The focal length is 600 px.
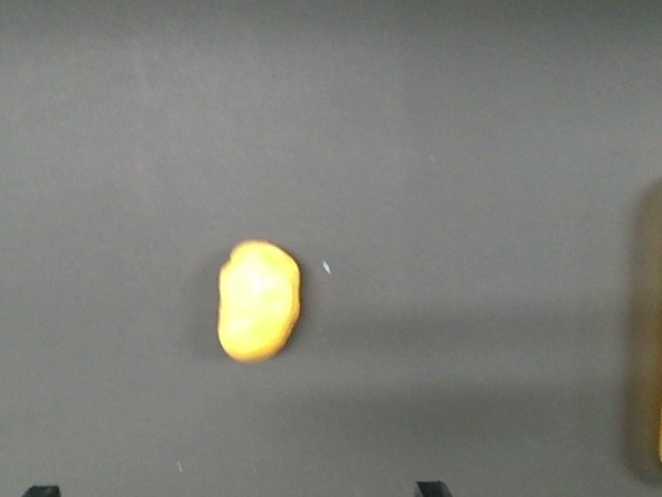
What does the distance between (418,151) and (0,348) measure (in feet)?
1.284

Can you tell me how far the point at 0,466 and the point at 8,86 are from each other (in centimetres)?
33.1

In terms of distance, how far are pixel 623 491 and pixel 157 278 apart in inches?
17.31

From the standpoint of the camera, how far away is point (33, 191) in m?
0.485

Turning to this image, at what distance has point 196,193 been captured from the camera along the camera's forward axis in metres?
0.492

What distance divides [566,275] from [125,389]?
383mm

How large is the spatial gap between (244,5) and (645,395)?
45.8cm

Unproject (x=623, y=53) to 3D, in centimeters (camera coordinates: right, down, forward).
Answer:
(22.5, -15.0, 49.7)

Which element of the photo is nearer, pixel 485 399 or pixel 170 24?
pixel 170 24

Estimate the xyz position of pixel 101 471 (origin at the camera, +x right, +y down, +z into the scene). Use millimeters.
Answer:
(-204, 198, 506)

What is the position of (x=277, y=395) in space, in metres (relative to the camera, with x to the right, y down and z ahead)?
(-0.046, 0.126, 0.507)

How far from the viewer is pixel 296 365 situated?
0.506 m

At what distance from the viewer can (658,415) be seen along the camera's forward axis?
1.707 ft

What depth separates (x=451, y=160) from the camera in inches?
19.61

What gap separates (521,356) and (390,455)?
0.139 meters

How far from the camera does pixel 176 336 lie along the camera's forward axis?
50.0 cm

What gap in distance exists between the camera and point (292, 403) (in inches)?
20.01

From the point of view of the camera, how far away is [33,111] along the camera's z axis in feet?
1.576

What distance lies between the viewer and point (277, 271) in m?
0.454

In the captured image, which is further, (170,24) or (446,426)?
(446,426)

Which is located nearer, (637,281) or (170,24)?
(170,24)
